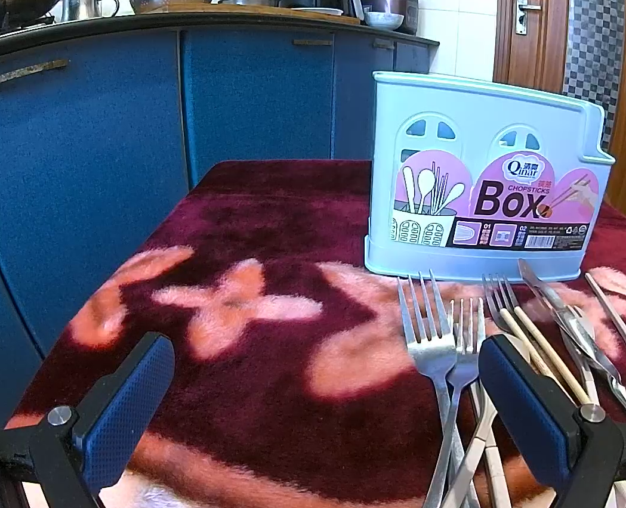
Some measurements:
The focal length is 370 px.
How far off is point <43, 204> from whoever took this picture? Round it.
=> Point <43, 204> appears at a camera distance of 43 centimeters.
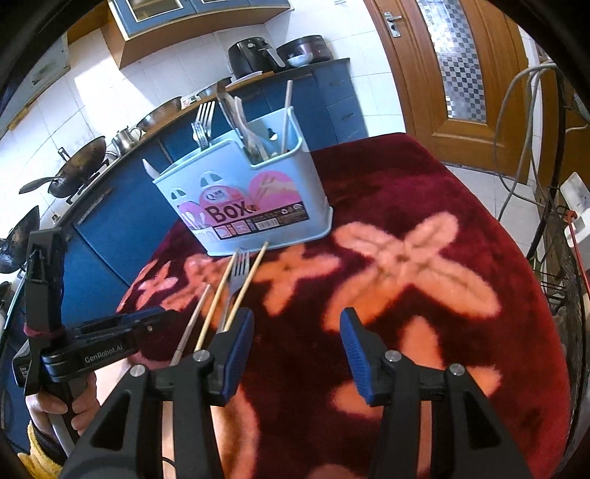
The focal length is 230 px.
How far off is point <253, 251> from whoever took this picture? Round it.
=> Point <253, 251> appears at a camera distance of 28 centimeters.
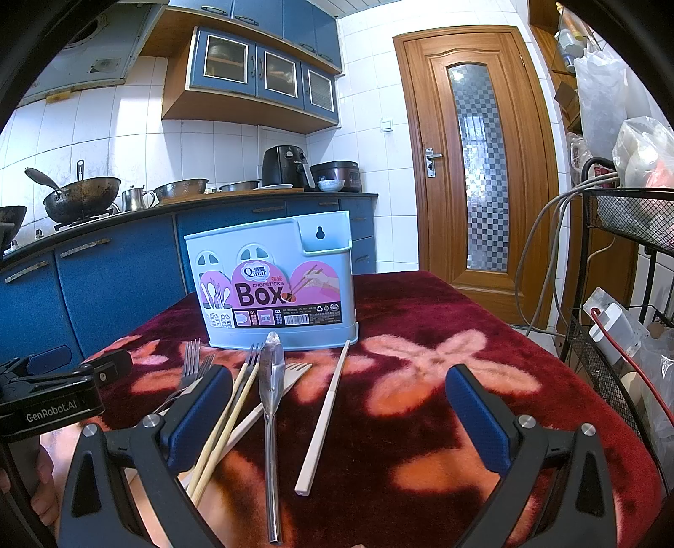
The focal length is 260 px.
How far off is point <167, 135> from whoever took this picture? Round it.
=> Point <167, 135> appears at a camera distance of 89 centimeters.
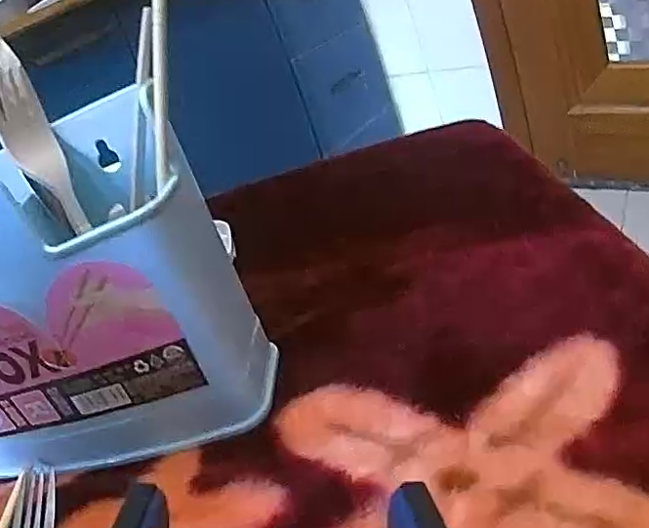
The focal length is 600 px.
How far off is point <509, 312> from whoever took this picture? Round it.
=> Point <509, 312> appears at a camera distance of 26 centimeters.
